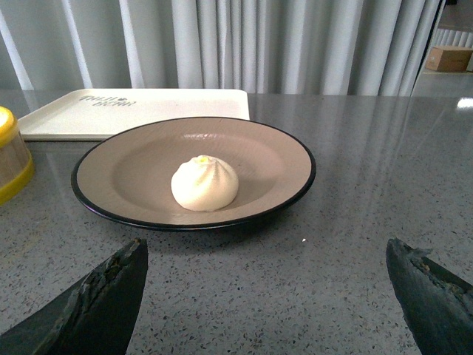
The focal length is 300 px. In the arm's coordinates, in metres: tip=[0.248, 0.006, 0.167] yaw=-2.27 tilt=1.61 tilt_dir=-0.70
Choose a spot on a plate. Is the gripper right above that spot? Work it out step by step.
Plate: pixel (120, 180)
Going straight down, the gripper lands: below the picture
Gap right in the picture: about -0.123 m
Gap up in the picture: about 0.174 m
Picture right, in the arm's axes = (cos(yaw), sin(yaw)) = (cos(-2.27), sin(-2.27)) = (-0.644, -0.765)
Picture up, in the arm's axes = (-sin(yaw), cos(yaw)) = (0.765, -0.644)
Move = gap right * picture right + gap up * picture up = -0.123 * (-0.644, -0.765) + 0.174 * (0.765, -0.644) = (0.212, -0.018) m
Goal = tip + move = (0.248, 0.006) + (0.212, -0.018) = (0.460, -0.012) m
Distance to move = sqrt(0.212^2 + (-0.018)^2) = 0.213 m
Lined up (within 0.02 m)? 0.213 >= 0.02, so no
